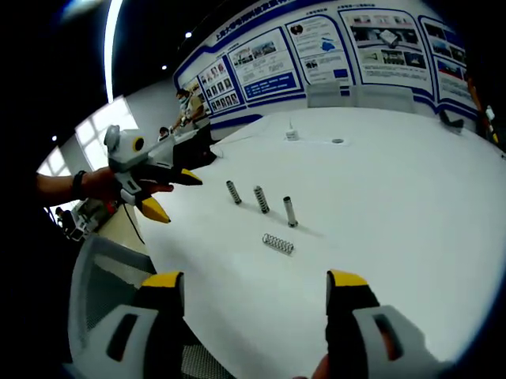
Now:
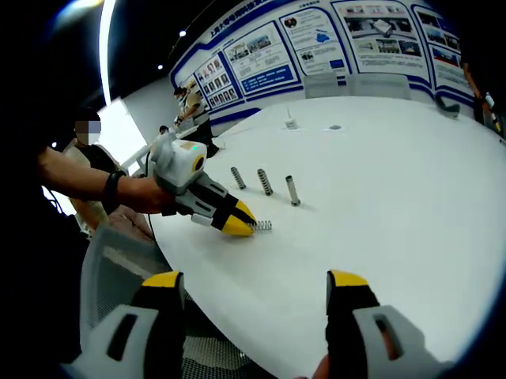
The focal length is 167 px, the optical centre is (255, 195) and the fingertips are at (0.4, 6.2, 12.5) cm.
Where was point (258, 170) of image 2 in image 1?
[255, 187]
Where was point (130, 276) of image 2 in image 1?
[121, 285]
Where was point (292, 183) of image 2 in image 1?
[291, 204]
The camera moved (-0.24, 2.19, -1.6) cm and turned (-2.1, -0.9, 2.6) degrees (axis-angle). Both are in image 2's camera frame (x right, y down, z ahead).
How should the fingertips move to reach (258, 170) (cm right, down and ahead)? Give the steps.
Same point in image 1: (255, 187)
Lens distortion: too large to triangulate
Depth by eye: about 31.1 cm
Right of the camera: about 0.6 cm
Down from the camera: about -4.9 cm
From the fingertips = (right, down, depth) - fingertips = (0.6, -4.9, 31.1) - (0.4, 6.2, 12.5) = (0.2, -11.1, 18.6) cm
Between the fingers? no
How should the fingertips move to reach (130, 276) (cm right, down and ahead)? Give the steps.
Same point in image 1: (121, 285)
Lens distortion: too large to triangulate
Depth by eye: about 21.6 cm
Right of the camera: about -23.3 cm
Down from the camera: about 15.0 cm
From the fingertips = (right, down, depth) - fingertips = (-23.3, 15.0, 21.6) - (0.4, 6.2, 12.5) = (-23.7, 8.8, 9.1) cm
Between the fingers? no
